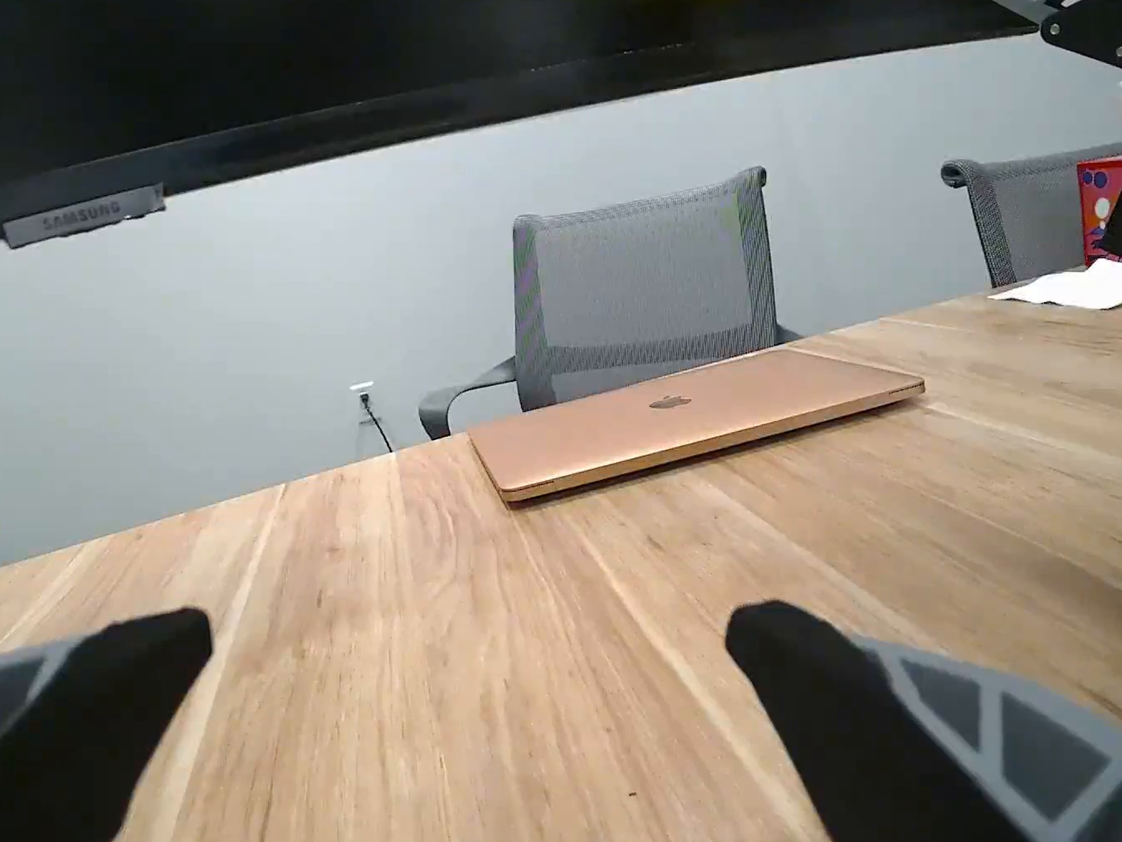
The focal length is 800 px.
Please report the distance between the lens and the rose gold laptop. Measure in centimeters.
Looking through the camera, the rose gold laptop is about 59.4 centimetres away.
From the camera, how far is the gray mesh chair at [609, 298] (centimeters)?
Measured from the camera, the gray mesh chair at [609, 298] is 138.7 centimetres away.
